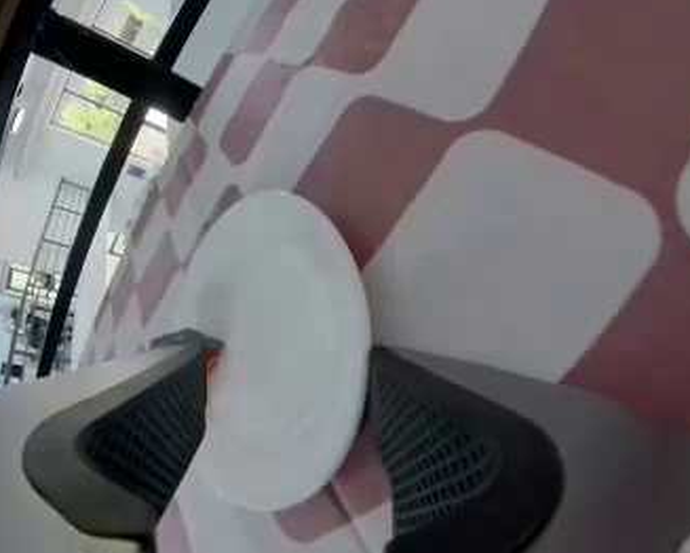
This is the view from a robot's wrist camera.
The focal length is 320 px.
(1) How far is the spot at x=347, y=36 located from the plate located at x=277, y=351?
A) 18 cm B) 27 cm C) 42 cm
Solution: A
(2) Which sits further from the lens, the spot at x=518, y=161 or the plate located at x=277, y=351?
A) the plate located at x=277, y=351 B) the spot at x=518, y=161
Solution: A
(3) Nearer to camera: the spot at x=435, y=49, or the spot at x=347, y=36?
A) the spot at x=435, y=49 B) the spot at x=347, y=36
Solution: A
